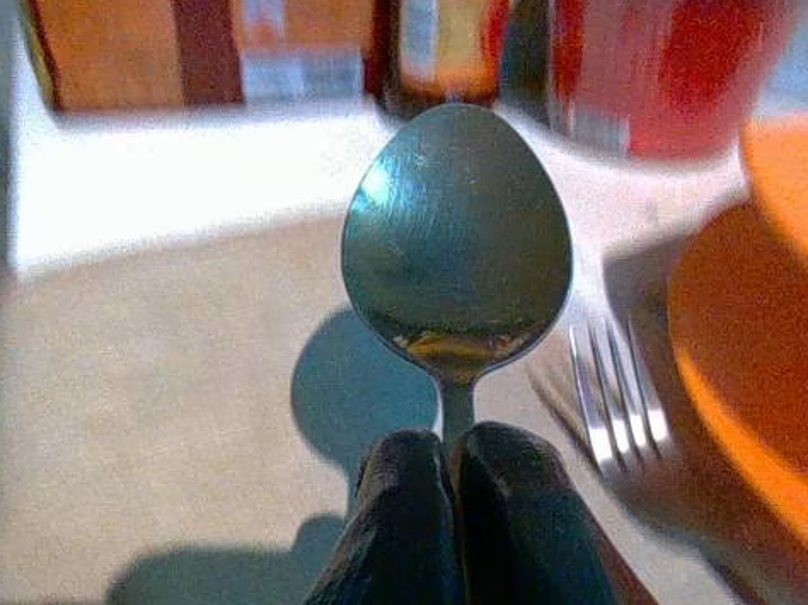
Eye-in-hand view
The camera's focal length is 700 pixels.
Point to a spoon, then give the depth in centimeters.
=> (454, 242), 13.3 cm
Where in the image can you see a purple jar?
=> This photo doesn't show any purple jar.
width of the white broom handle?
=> I don't see a white broom handle.
